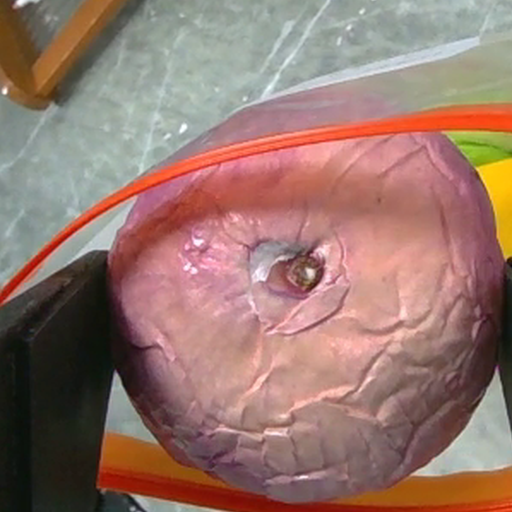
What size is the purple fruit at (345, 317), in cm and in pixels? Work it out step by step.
True span ≈ 6.7 cm
Endpoints: (115, 358), (501, 290)
Apparent span = √((501 - 115)² + (358 - 290)²) = 392 px
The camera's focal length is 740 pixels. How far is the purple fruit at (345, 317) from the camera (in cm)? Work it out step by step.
Depth = focal length · true span / apparent span = 740 · 6.7 / 392 = 12.6 cm
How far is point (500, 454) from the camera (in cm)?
32.7
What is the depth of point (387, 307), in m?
0.120
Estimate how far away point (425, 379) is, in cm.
11.9
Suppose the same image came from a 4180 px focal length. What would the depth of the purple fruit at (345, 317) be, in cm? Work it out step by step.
Depth = focal length · true span / apparent span = 4180 · 6.7 / 392 = 71.4 cm
